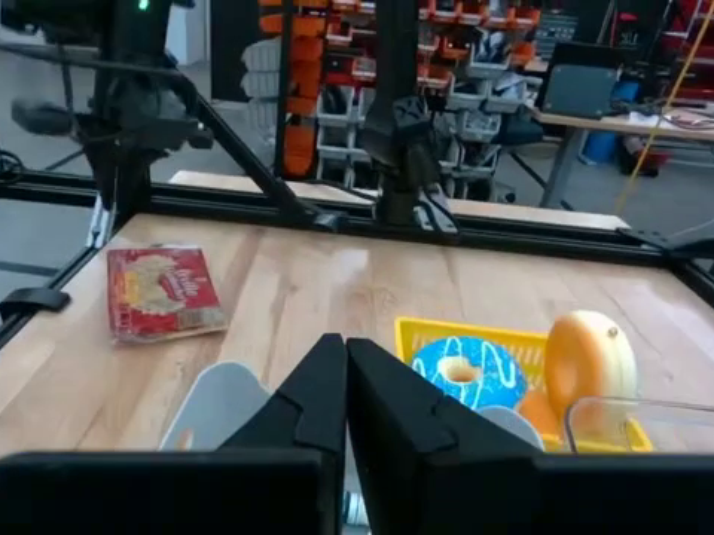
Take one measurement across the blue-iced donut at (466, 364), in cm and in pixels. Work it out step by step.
Actual span ≈ 7.4 cm
Edge pixels: (430, 343), (521, 399)
Apparent span = √((521 − 430)² + (399 − 343)²) = 107 px
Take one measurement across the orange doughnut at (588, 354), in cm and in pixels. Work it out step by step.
Actual span ≈ 5.7 cm
Edge pixels: (571, 314), (596, 395)
Apparent span = √((596 − 571)² + (395 − 314)²) = 85 px
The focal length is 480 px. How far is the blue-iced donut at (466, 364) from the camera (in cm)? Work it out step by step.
Distance = focal length × actual span ÷ apparent span = 480 × 7.4 ÷ 107 = 33.2 cm
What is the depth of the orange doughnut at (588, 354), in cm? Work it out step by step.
Distance = focal length × actual span ÷ apparent span = 480 × 5.7 ÷ 85 = 32.2 cm
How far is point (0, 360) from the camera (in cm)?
39.1
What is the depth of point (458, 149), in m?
2.106
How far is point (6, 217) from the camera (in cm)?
243.4
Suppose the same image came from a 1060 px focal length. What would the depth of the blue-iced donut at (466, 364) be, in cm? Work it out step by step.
Distance = focal length × actual span ÷ apparent span = 1060 × 7.4 ÷ 107 = 73.3 cm
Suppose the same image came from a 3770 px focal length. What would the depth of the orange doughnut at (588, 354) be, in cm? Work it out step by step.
Distance = focal length × actual span ÷ apparent span = 3770 × 5.7 ÷ 85 = 252.8 cm
